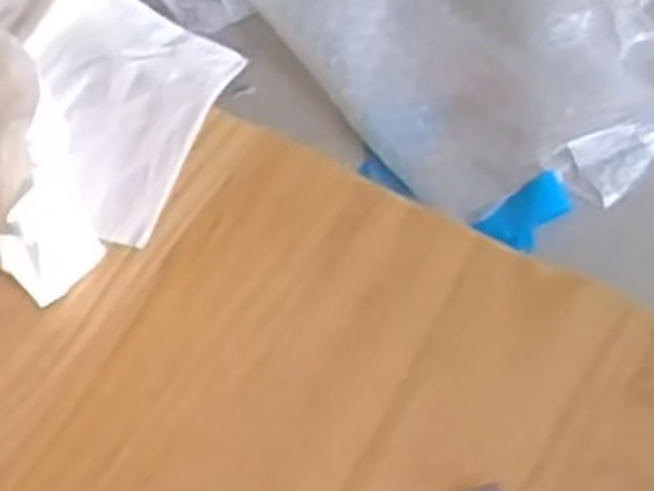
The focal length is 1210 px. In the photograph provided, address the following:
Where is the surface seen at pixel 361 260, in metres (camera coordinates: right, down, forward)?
(0.016, 0.006, 0.535)

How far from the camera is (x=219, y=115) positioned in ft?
1.885

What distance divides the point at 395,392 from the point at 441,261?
0.068m

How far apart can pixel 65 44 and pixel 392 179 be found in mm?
573

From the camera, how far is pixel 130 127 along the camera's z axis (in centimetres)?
57.0

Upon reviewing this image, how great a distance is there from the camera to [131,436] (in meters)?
0.494

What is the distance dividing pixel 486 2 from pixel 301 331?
0.724 m

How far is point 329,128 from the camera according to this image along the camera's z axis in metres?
1.194

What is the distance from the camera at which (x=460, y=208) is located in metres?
1.126

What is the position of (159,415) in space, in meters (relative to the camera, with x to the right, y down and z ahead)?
(-0.068, 0.069, 0.500)

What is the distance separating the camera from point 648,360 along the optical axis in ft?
1.646

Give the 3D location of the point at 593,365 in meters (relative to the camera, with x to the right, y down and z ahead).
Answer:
(0.112, 0.050, 0.501)

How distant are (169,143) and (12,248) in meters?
0.093

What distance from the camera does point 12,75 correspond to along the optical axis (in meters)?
0.565

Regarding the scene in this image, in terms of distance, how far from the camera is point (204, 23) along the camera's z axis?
1.217 m

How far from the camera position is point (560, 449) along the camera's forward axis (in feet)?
1.596
